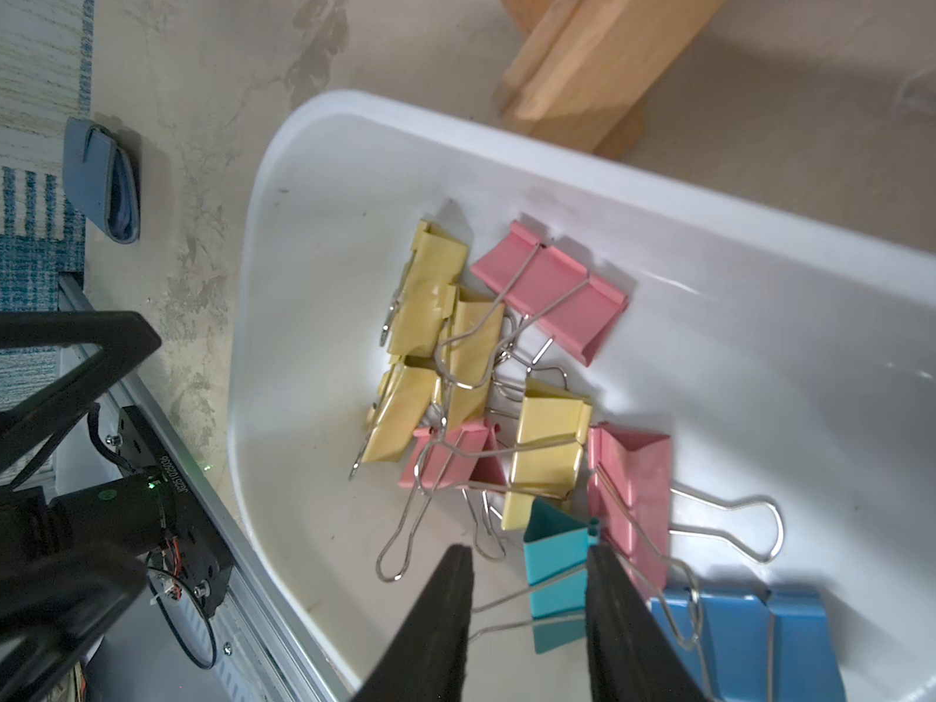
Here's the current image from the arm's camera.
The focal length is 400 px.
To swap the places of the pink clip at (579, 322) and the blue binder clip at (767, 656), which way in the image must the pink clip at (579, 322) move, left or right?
Right

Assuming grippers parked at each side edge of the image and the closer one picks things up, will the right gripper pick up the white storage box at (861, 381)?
Yes

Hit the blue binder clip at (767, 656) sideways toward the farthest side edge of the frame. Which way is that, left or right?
Left

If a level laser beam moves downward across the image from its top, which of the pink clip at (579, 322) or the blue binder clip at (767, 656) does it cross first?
The pink clip

